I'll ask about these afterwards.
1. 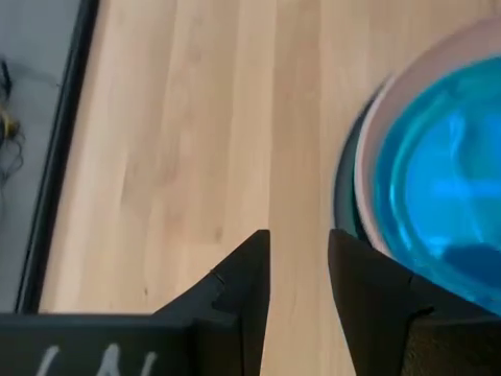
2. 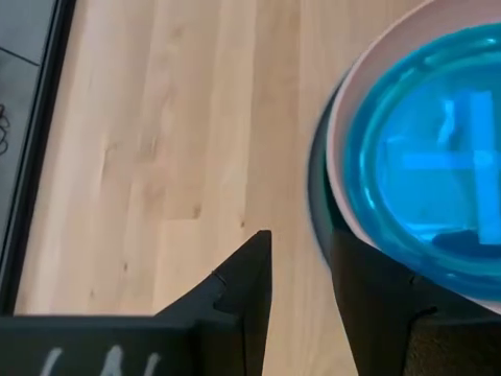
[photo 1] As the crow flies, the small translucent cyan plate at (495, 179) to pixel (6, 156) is 2.904 metres.
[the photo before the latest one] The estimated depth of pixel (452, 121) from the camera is 0.210 metres.
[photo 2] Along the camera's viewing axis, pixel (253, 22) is 0.348 metres out.
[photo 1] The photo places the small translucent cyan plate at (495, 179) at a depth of 0.195 metres.
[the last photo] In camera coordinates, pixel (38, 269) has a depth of 0.405 metres.
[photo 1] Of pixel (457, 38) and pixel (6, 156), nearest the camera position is pixel (457, 38).
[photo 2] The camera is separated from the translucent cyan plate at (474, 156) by 0.200 metres.
